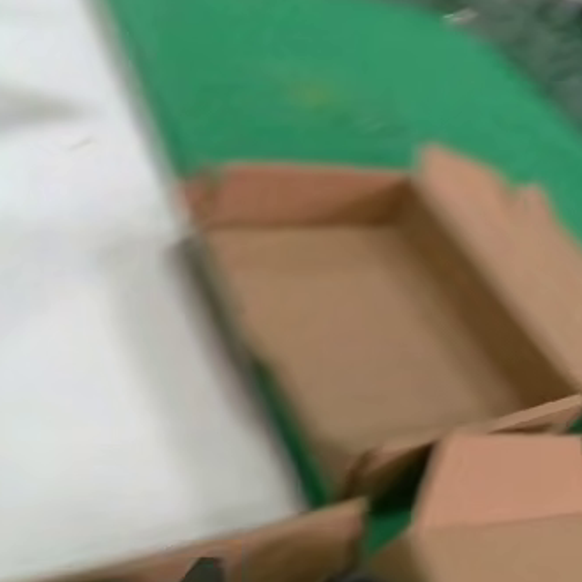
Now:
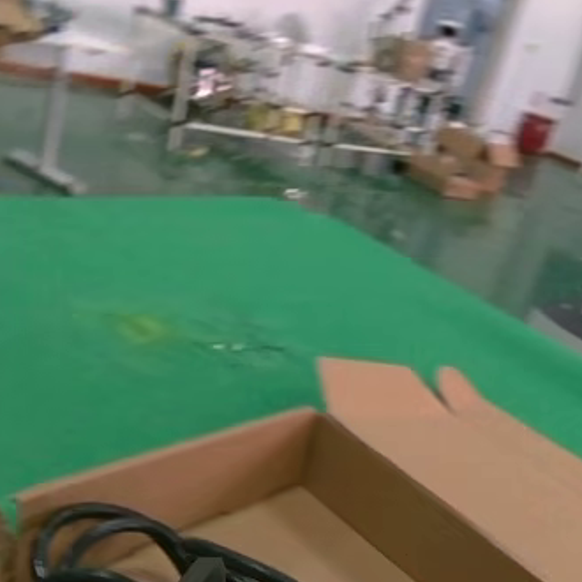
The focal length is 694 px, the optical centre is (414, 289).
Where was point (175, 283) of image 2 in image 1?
[341, 67]
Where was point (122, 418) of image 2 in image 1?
[284, 149]
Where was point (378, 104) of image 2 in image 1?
out of view
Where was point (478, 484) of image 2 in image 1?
[515, 258]
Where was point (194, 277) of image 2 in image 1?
[357, 67]
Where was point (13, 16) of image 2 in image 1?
out of view
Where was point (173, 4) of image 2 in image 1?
out of view
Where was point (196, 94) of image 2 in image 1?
out of view
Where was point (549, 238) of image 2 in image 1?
out of view
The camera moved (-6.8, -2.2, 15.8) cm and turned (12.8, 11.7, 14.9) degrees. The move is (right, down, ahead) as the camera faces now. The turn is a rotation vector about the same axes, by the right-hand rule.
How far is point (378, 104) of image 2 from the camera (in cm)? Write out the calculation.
Match in image 1: out of view, so can't triangulate
Depth ≈ 550.6 cm
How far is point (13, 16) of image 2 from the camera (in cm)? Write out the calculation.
Match in image 1: out of view, so can't triangulate
Depth ≈ 176.3 cm
